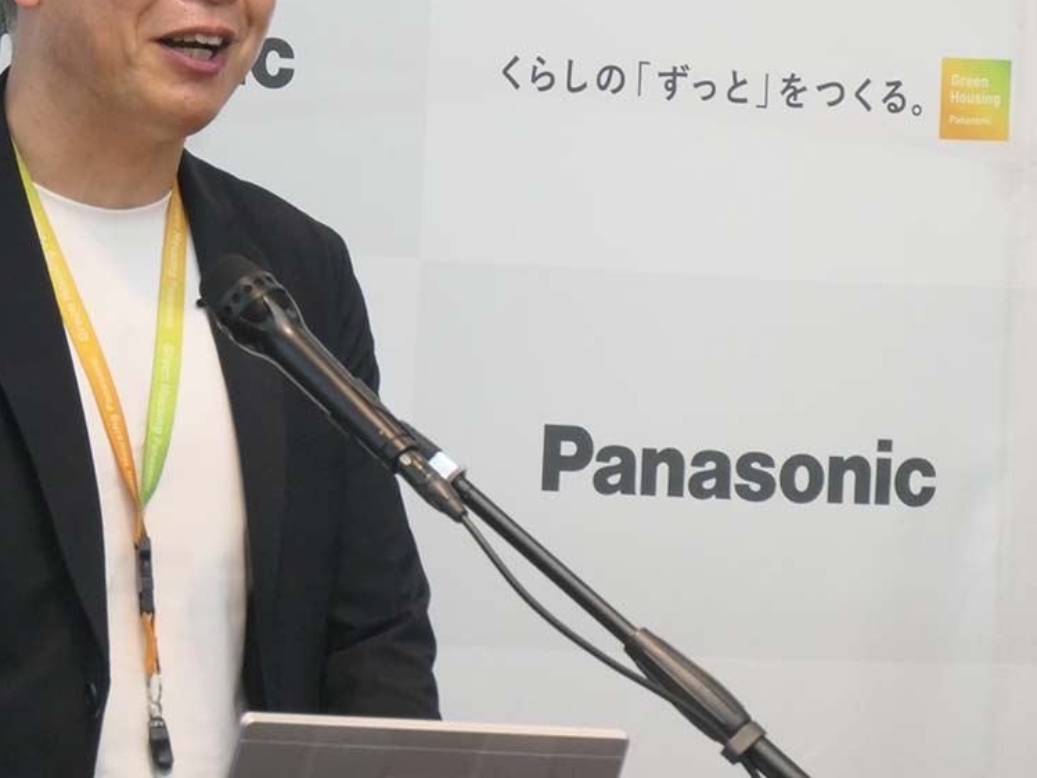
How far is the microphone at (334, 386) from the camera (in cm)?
828.0
